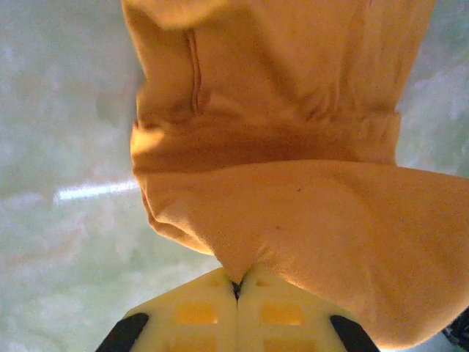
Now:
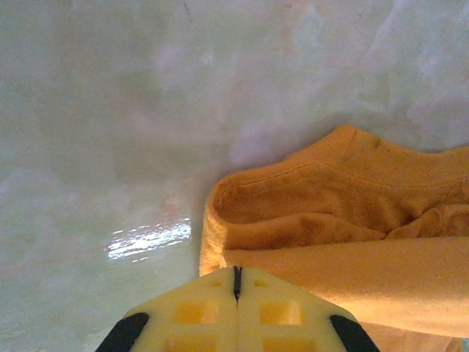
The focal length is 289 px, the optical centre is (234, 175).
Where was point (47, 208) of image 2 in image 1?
out of view
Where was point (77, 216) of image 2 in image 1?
out of view
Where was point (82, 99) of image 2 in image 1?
out of view
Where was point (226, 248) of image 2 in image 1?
moved
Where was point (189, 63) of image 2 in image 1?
out of view
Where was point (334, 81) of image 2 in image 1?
out of view
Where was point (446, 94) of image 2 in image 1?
out of view
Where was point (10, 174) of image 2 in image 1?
out of view
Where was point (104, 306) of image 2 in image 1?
out of view
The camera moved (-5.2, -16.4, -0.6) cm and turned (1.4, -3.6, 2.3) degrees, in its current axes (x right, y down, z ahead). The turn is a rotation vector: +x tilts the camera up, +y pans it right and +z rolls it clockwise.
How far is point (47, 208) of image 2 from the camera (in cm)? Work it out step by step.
In image 1: out of view, so can't triangulate
Depth ≈ 10.0 cm
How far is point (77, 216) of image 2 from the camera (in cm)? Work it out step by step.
In image 1: out of view, so can't triangulate
Depth ≈ 10.4 cm
